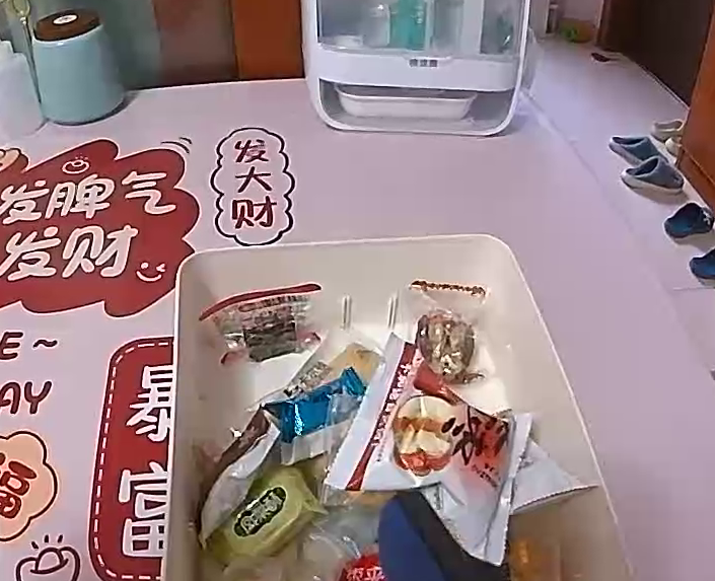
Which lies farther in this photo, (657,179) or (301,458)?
(657,179)

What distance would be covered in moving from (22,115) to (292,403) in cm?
59.3

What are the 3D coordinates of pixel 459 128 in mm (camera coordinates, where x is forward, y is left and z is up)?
(722, -129, 191)

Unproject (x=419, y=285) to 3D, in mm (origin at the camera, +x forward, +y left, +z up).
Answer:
(466, -47, 4)

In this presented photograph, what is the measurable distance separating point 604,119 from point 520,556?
8.078 feet

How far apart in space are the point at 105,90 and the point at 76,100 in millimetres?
40

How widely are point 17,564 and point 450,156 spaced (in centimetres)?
59.0

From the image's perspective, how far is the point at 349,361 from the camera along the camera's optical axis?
1.413 feet

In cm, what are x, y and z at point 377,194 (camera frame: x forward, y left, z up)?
(63.4, -2.3, 9.8)

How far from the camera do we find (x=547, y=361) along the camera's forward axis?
1.274 ft

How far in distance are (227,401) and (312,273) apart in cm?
11.1

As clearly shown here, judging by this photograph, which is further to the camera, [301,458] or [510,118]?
[510,118]

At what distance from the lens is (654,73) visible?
2.881 metres

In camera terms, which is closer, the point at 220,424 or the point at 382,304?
the point at 220,424

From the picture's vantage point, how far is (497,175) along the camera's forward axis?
673 millimetres

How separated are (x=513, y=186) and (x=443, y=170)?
79 mm

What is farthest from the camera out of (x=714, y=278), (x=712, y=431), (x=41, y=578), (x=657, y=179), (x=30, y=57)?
(x=657, y=179)

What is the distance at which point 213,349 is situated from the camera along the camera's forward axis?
45.6 centimetres

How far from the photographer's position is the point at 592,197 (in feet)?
2.167

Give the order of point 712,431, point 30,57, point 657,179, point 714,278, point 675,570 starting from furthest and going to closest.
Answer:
point 657,179 > point 714,278 > point 30,57 > point 712,431 > point 675,570

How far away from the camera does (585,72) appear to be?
2.749 meters

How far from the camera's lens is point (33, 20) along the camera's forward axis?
72.3cm

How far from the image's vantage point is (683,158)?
212.4 centimetres
